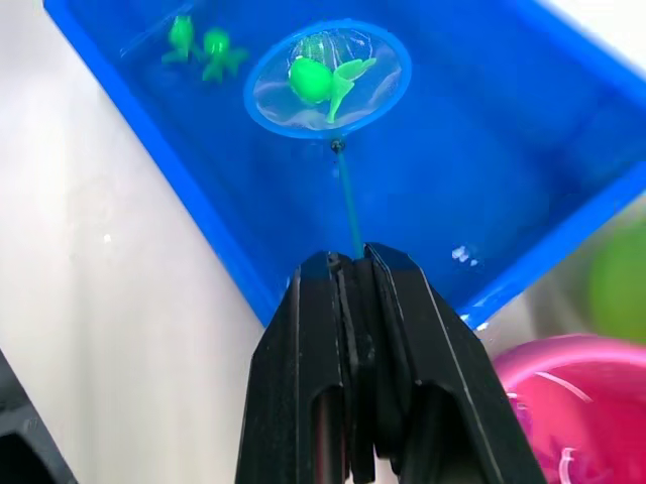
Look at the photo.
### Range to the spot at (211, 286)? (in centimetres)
22.5 cm from the camera.

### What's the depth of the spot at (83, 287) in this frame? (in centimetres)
24.1 cm, roughly.

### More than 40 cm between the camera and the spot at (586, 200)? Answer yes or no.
No.

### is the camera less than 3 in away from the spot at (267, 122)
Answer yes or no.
No.

